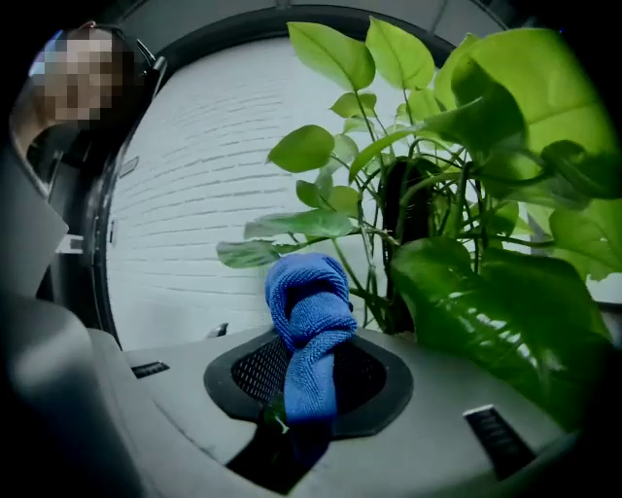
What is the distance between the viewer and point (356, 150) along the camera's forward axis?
0.998 feet

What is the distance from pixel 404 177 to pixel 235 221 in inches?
22.04

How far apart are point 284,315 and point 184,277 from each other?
706 mm

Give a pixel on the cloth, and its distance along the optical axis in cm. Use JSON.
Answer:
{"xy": [308, 316], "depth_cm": 7.7}

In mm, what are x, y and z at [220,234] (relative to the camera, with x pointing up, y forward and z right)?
(60, 536, -362)

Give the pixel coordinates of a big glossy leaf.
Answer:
(485, 302)

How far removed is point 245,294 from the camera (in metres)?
0.528

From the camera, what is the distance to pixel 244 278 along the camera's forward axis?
530mm

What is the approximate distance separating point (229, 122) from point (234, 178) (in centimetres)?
37.1

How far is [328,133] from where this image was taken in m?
0.223

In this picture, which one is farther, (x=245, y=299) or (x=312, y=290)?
(x=245, y=299)

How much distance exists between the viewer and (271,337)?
0.076 meters

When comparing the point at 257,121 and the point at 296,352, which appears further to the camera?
the point at 257,121

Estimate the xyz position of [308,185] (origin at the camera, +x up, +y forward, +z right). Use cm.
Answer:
(12.8, 28.0, -0.4)

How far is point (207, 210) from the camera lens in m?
0.540

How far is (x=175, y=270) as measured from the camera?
52.9 cm

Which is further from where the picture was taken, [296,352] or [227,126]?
[227,126]

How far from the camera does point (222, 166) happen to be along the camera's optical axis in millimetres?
549

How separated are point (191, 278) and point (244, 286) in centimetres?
25.6
